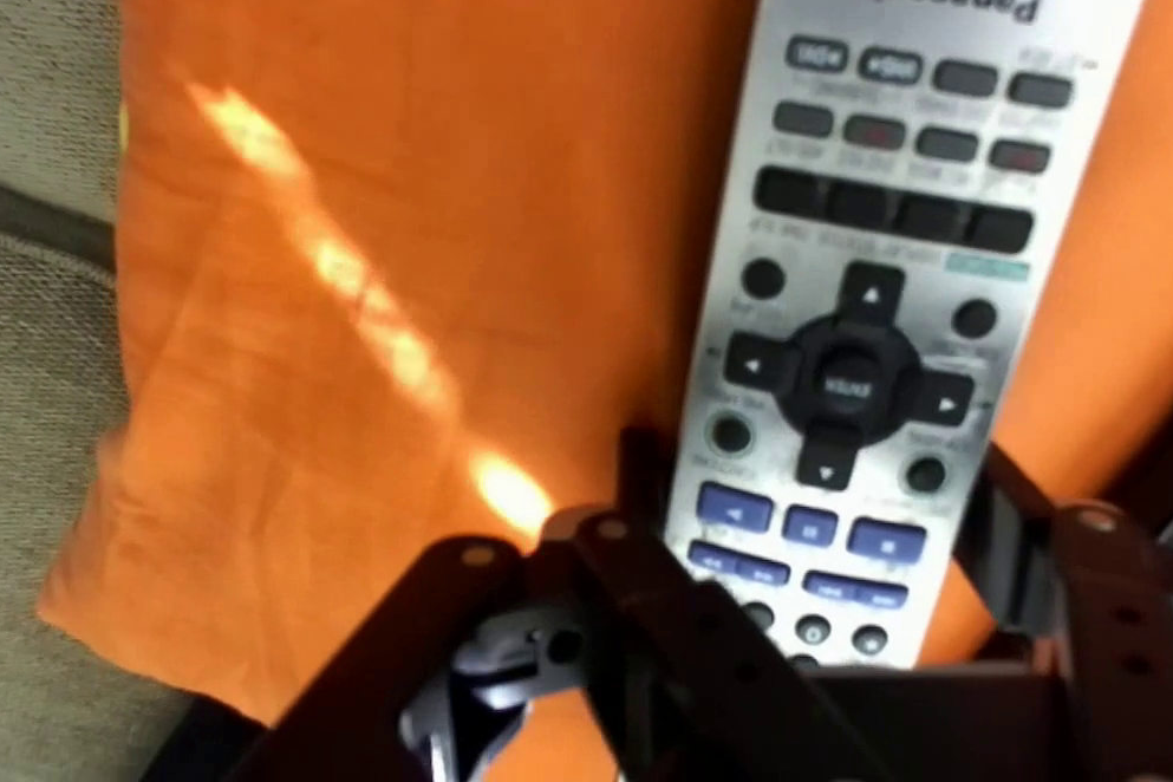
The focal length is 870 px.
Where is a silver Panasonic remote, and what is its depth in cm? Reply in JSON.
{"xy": [940, 36], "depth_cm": 12.3}
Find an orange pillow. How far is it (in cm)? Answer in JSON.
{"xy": [431, 100], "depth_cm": 14.7}
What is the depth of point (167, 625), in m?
0.237
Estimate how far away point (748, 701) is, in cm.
8.3
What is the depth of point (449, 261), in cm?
15.6
